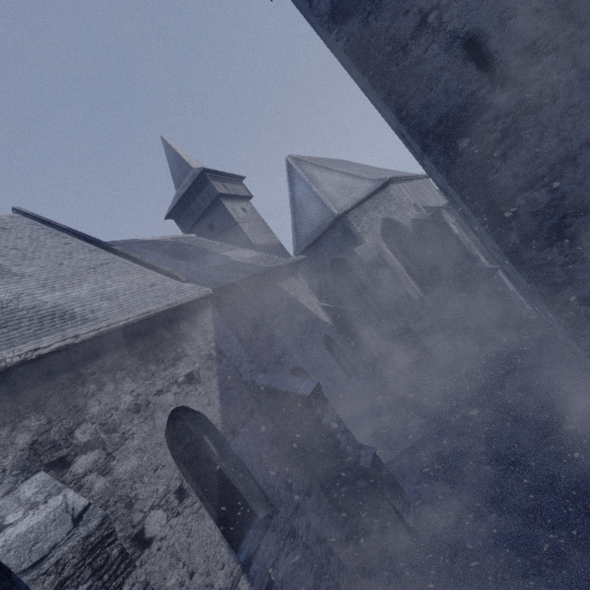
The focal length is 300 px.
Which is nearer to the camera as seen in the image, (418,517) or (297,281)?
(418,517)

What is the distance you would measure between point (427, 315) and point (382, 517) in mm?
7322

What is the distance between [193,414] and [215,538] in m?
1.99

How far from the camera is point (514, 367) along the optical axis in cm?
887

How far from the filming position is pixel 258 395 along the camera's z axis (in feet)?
21.8

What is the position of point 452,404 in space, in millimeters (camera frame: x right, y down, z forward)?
(5220, 3628, 9797)

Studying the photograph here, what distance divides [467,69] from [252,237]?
14.1m

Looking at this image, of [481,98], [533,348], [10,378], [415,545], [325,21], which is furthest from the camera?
[533,348]

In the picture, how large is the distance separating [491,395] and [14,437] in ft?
35.7

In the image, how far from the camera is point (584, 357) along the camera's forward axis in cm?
513

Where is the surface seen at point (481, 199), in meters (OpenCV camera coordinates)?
(3.24, -1.65, 5.11)

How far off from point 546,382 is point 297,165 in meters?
12.9

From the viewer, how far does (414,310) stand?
35.4 ft

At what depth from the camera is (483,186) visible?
199 inches

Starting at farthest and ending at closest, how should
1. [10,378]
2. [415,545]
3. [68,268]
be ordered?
[68,268], [415,545], [10,378]

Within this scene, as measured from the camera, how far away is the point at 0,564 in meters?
2.66

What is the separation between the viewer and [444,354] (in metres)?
10.6

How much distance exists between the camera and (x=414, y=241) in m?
12.3

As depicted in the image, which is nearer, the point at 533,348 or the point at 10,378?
the point at 10,378

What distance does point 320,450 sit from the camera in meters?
6.37

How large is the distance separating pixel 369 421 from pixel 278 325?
15.4 ft

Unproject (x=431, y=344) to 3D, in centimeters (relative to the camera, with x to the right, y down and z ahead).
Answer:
(494, 178, 1064)
